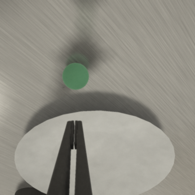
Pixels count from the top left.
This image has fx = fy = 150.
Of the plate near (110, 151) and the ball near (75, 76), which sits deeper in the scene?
The plate
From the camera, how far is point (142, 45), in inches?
6.3 inches
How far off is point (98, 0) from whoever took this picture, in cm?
13.5 centimeters
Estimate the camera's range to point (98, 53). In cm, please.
16.3 centimeters
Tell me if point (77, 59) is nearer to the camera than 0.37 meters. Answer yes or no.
Yes
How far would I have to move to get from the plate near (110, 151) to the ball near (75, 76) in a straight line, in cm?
16.1 centimeters
